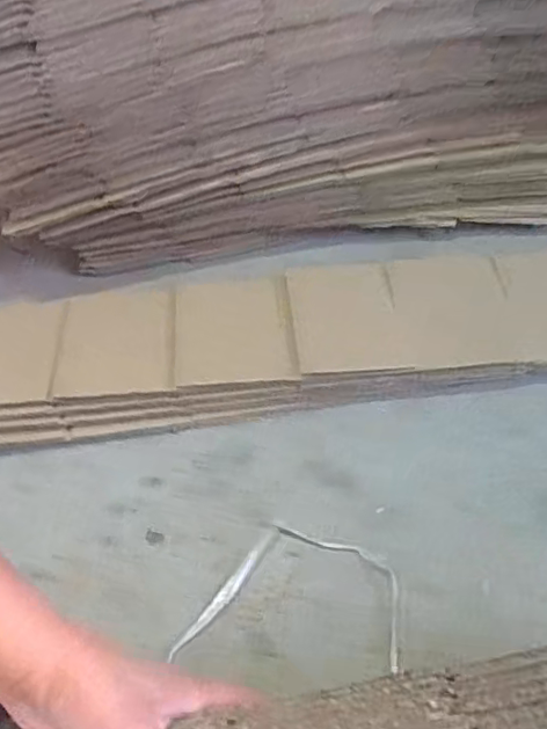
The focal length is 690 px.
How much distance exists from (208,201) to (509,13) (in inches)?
16.19

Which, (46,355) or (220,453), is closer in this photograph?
(220,453)

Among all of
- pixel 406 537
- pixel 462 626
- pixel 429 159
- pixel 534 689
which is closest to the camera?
pixel 534 689

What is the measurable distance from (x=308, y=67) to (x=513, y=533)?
0.506 m

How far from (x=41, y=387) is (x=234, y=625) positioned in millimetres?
347

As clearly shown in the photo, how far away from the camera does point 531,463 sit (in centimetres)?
59.4

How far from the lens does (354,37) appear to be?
29.52 inches

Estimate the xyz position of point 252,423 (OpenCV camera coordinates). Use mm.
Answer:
(-21, 56, 639)

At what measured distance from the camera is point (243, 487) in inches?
23.45

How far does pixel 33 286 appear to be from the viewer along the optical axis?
0.794 metres

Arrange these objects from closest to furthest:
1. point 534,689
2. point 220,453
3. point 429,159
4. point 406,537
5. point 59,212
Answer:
1. point 534,689
2. point 406,537
3. point 220,453
4. point 59,212
5. point 429,159

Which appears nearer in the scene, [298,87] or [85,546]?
[85,546]

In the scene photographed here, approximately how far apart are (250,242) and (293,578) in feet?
1.274

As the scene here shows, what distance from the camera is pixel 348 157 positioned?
29.42 inches

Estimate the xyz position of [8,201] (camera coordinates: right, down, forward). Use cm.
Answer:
(-26.5, -16.3, 68.1)

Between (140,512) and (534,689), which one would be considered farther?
(140,512)

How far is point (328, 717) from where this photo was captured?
13.32 inches

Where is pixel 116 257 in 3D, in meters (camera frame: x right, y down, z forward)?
(-0.174, -0.117, 0.753)

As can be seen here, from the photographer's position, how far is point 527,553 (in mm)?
541

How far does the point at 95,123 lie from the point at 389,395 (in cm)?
38.2

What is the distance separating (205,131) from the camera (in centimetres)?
70.3

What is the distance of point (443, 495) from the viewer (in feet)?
1.915

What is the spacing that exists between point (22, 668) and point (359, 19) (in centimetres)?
70.2
